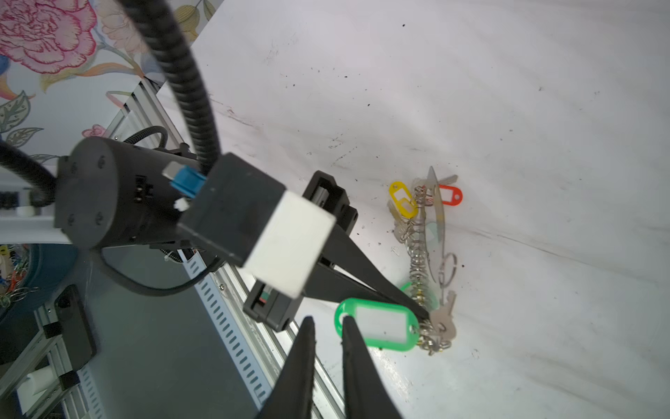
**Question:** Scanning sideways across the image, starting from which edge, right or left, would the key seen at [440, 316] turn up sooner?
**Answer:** right

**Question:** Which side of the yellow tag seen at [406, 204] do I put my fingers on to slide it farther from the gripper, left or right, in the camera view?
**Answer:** left

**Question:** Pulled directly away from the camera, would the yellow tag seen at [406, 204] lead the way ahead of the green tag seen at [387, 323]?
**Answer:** yes

